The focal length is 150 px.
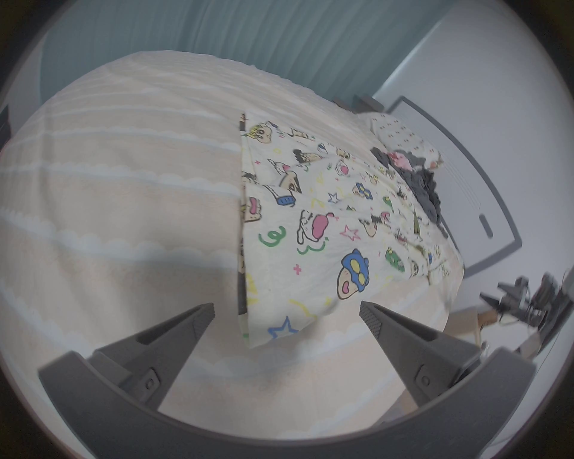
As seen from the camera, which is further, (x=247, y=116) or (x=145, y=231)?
(x=247, y=116)

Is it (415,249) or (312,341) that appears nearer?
(312,341)

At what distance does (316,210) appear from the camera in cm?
15.4

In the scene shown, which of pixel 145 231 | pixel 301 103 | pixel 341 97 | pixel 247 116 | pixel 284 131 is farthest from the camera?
pixel 341 97

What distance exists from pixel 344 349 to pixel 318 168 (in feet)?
0.755

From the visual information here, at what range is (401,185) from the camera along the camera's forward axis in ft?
1.327

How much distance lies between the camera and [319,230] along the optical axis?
0.143m

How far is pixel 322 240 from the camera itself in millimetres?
139

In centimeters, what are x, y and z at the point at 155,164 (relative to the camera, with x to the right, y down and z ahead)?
(-13.7, -6.9, 12.6)

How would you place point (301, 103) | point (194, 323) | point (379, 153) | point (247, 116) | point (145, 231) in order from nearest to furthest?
point (194, 323)
point (145, 231)
point (247, 116)
point (301, 103)
point (379, 153)

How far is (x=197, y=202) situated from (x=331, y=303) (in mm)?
144

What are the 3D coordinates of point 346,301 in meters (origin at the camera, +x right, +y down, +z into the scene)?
(0.051, 0.061, 0.119)

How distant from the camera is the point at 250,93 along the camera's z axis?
0.327 meters

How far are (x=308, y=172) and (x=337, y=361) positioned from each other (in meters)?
0.212

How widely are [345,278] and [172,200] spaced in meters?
0.169

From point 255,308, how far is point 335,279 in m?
0.068

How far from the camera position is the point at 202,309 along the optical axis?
0.078 metres

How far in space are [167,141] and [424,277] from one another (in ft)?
1.679

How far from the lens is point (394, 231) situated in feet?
0.844

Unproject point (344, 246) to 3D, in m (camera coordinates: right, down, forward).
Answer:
(0.057, 0.017, 0.147)

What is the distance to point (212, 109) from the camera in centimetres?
21.4

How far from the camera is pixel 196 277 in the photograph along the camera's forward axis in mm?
101

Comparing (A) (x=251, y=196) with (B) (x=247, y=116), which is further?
(B) (x=247, y=116)
